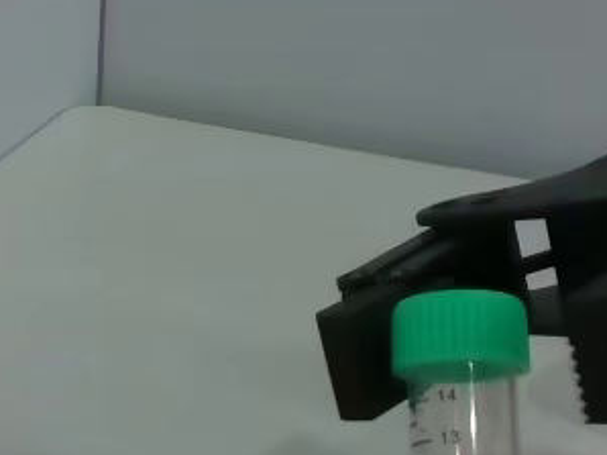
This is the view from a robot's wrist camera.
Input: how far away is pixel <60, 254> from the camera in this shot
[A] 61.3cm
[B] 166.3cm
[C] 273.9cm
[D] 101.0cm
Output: A
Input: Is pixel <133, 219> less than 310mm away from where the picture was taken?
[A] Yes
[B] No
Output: B
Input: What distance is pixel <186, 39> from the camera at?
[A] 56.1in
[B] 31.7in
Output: B
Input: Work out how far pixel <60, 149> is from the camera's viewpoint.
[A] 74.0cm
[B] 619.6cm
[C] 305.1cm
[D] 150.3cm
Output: A
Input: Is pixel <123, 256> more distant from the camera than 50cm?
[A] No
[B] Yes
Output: B
